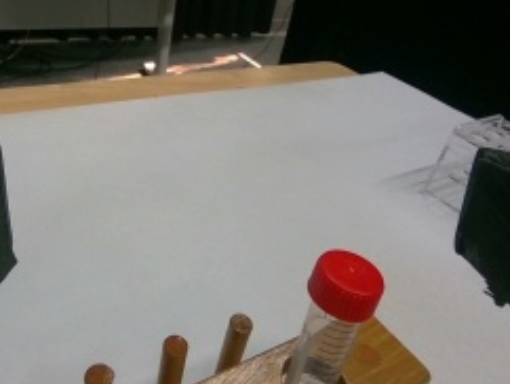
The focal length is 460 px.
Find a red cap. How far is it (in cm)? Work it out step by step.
Location: (346, 283)
Opposite edges: (315, 270), (377, 301)
Span in pixels = √((377 − 315)² + (301 − 270)²) = 69 px
Physical span ≈ 1.9 cm
Distance from the camera = focal length × physical span / span in pixels = 460 × 1.9 / 69 = 12.7 cm
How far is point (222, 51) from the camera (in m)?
2.518
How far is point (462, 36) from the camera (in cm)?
114.7
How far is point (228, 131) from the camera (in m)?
0.482
